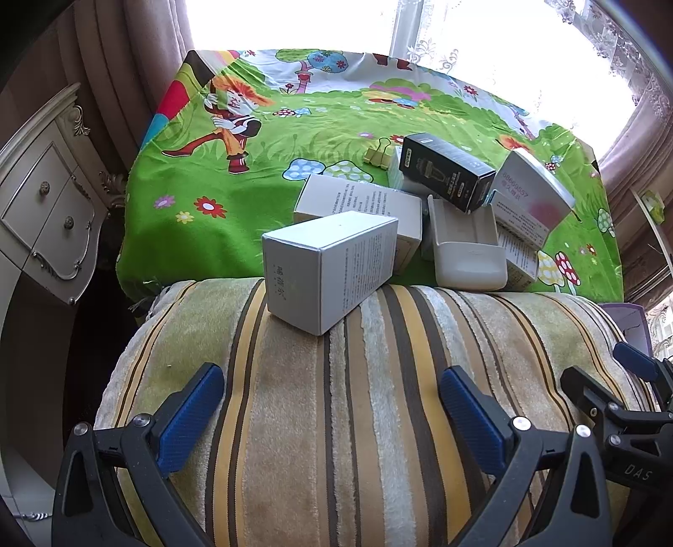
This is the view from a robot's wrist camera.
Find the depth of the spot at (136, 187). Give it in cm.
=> 20.7cm.
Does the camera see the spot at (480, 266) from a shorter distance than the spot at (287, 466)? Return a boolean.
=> False
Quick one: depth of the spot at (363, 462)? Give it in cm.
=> 8.0cm.
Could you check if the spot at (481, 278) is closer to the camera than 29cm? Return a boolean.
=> True
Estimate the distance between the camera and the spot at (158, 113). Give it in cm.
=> 22.1cm.
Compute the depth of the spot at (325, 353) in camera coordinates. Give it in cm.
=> 11.7cm.
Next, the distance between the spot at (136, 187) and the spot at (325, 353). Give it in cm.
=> 26.8cm.
